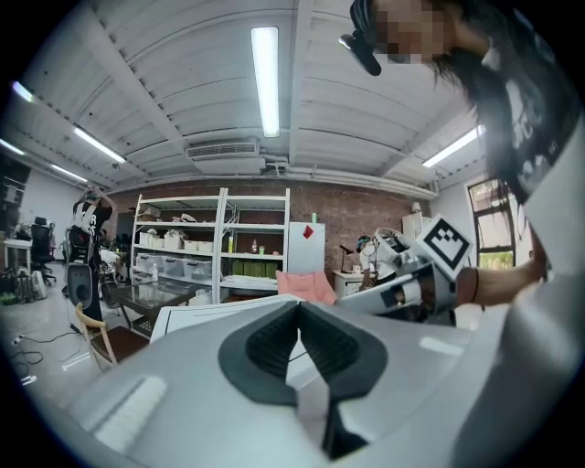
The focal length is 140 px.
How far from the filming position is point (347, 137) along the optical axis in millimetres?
1819

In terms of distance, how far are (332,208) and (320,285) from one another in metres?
1.610

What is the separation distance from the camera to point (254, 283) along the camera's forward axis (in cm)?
183.6

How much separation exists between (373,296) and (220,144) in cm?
256.9

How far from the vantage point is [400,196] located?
2.842m

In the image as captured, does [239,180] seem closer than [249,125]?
No

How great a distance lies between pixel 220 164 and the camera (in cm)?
218.4

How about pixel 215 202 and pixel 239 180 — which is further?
pixel 239 180

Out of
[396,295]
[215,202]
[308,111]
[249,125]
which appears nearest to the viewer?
[396,295]

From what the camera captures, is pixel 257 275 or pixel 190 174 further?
pixel 190 174

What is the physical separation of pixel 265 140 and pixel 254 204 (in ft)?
3.680

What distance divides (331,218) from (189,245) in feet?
8.304

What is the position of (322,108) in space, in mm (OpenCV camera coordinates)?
(362, -1642, 1414)

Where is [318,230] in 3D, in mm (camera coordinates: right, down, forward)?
(346, -45, 1961)

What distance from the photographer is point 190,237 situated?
2357 mm

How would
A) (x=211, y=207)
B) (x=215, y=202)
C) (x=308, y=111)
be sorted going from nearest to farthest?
1. (x=308, y=111)
2. (x=215, y=202)
3. (x=211, y=207)

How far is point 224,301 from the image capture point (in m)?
1.975

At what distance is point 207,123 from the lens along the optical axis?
1.546 m

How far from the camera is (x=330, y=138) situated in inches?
76.51

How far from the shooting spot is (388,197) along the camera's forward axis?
2.801 m

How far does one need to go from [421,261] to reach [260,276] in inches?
82.92

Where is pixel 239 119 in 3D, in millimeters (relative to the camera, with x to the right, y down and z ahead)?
(-795, -1649, 1566)

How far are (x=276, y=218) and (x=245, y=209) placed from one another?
2.042 ft
